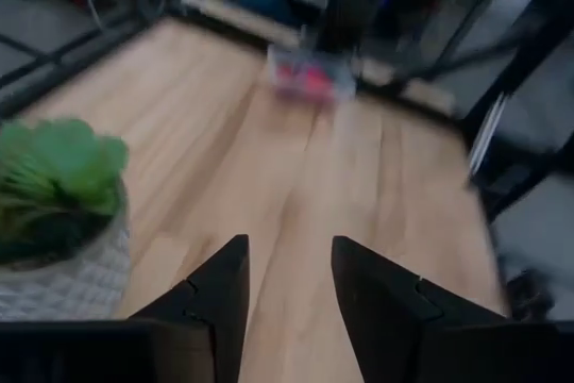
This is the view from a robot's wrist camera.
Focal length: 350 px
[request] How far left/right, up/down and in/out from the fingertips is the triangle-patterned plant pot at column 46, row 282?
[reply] Left 0.153 metres, then down 0.077 metres, then forward 0.096 metres.
